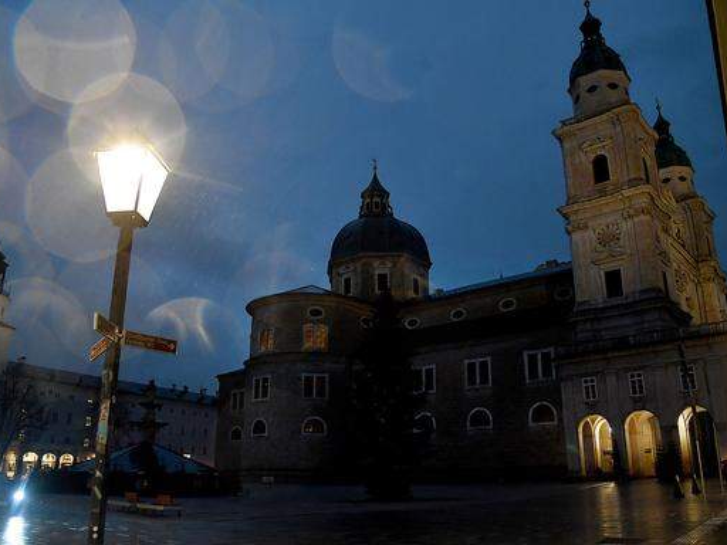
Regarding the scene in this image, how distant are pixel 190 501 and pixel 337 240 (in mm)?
42414

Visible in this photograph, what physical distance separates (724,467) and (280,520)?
78.1 ft

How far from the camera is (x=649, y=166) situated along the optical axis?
47834 mm

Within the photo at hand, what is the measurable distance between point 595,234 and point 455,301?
1399 centimetres

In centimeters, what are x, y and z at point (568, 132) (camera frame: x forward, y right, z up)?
(4879, 1562, 1066)

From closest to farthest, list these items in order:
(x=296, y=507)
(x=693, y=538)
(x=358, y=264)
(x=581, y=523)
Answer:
(x=693, y=538) < (x=581, y=523) < (x=296, y=507) < (x=358, y=264)

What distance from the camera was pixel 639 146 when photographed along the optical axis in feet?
153

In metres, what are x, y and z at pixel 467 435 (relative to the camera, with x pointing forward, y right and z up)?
(47.03, 7.69, -12.00)

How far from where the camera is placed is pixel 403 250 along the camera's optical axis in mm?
61767

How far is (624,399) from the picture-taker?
1501 inches

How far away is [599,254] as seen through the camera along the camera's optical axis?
147 feet

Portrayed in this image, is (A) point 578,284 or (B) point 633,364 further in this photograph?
(A) point 578,284

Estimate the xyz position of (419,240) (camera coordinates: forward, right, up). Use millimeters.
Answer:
(64821, 5698, 3259)

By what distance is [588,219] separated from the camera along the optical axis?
1816 inches

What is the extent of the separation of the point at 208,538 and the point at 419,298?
47.7 metres

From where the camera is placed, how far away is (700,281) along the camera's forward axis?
5471 centimetres

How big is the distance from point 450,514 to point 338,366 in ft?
111

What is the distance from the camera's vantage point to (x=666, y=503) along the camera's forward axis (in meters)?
20.0

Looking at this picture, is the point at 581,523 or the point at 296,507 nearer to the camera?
the point at 581,523

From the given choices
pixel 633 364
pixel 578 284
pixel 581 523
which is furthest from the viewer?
pixel 578 284

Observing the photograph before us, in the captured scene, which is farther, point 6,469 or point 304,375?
point 6,469

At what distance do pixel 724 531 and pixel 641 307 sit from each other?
31.3 meters

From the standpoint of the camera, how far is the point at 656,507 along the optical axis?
60.6 feet
